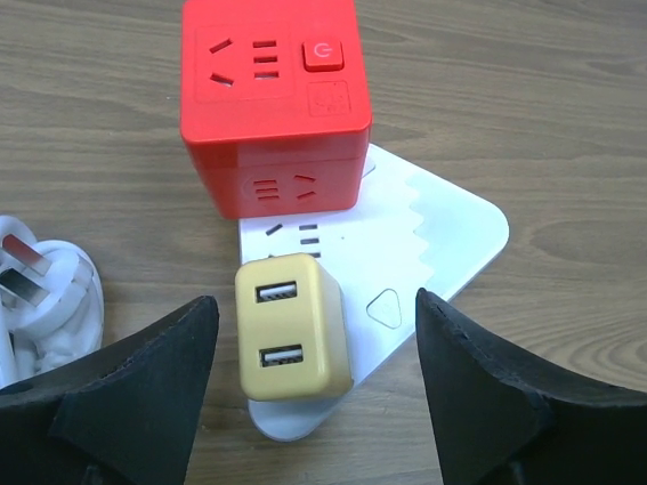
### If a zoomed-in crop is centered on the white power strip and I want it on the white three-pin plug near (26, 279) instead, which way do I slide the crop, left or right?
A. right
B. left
B. left

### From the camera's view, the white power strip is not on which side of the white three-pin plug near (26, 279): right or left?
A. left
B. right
A. left

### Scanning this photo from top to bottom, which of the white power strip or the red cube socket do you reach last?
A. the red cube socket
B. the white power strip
B. the white power strip

